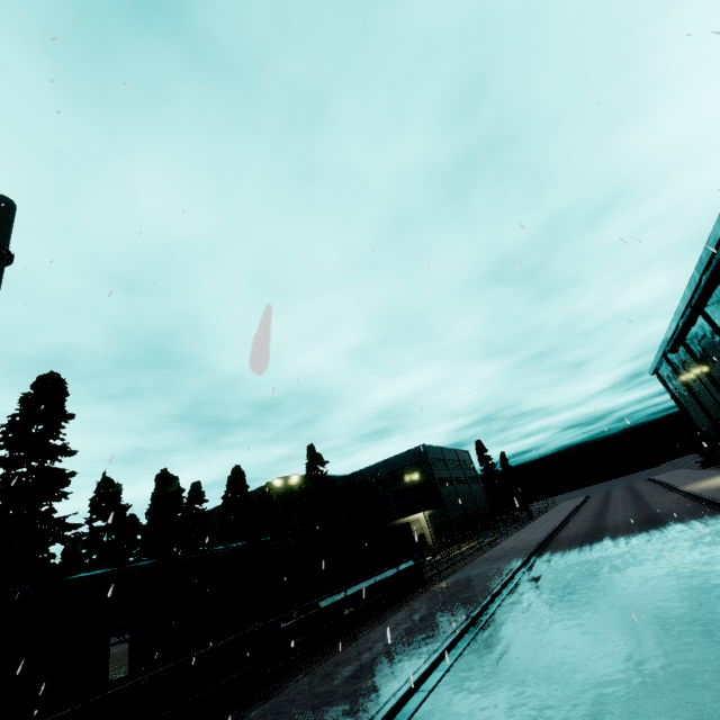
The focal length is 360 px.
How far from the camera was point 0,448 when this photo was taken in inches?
756

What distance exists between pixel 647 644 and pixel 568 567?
11.6 meters

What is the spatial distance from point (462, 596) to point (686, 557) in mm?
9622

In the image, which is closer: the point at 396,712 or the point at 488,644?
the point at 396,712

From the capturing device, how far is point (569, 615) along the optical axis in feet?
39.4

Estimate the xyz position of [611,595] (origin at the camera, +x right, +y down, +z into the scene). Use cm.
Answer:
(889, 834, 1273)

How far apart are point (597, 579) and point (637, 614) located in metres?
5.29

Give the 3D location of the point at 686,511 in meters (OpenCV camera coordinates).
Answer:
(22.37, 10.36, 24.64)

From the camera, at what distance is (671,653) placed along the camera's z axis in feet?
26.2

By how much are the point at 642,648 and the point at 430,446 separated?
54567 millimetres

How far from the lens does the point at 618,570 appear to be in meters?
15.5

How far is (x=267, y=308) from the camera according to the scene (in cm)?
58

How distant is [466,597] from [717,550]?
10.4 metres

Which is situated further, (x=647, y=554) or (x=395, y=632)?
(x=647, y=554)

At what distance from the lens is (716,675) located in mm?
6766

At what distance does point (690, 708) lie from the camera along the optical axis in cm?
613

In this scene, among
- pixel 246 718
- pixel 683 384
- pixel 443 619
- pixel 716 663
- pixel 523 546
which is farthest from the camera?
pixel 683 384

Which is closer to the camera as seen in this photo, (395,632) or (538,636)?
(538,636)

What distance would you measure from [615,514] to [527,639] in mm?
30336

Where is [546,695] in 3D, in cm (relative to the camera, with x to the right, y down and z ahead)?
(403, 727, 779)

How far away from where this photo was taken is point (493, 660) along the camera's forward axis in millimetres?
10328

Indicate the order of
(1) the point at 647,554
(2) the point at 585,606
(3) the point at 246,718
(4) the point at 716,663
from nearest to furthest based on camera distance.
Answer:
(4) the point at 716,663 → (3) the point at 246,718 → (2) the point at 585,606 → (1) the point at 647,554

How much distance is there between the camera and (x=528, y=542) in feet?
101
